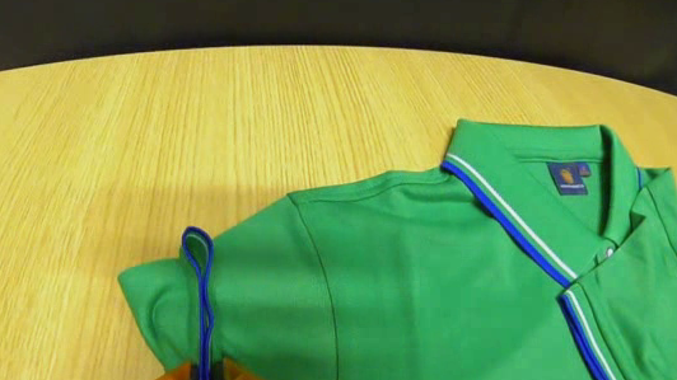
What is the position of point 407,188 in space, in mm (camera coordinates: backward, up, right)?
(-205, 1, 36)

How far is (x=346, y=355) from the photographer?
0.15 meters

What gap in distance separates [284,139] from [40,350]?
0.580ft

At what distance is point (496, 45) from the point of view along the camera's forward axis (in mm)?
338

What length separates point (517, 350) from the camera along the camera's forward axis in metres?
0.16

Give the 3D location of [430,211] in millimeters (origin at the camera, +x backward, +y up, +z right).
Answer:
(-201, -12, 47)

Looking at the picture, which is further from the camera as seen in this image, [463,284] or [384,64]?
[384,64]

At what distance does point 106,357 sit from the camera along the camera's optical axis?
0.13 meters

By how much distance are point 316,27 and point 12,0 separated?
0.25m

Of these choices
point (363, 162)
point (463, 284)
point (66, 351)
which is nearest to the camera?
point (66, 351)

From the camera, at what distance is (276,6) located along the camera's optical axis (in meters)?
0.28

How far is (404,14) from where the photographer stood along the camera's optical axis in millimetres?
301

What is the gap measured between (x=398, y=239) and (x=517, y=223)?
0.221 feet

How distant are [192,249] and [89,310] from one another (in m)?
0.06

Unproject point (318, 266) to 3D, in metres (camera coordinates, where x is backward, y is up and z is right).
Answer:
(-0.172, -0.037, -0.008)

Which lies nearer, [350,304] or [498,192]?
[350,304]

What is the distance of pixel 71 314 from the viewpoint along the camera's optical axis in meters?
0.14

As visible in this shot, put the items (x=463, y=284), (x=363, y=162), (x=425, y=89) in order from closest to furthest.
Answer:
(x=463, y=284) → (x=363, y=162) → (x=425, y=89)

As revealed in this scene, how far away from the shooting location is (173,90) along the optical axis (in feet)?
0.81

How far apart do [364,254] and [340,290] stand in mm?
22

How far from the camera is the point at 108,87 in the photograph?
0.25m

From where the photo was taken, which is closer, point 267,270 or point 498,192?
point 267,270

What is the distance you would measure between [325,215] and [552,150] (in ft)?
0.56
